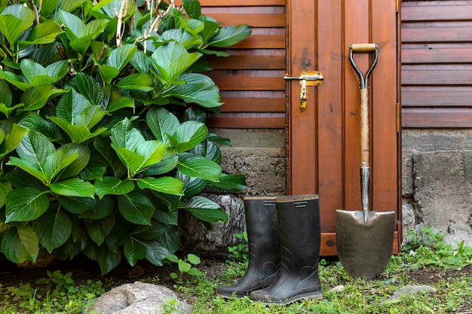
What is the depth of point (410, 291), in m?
2.35
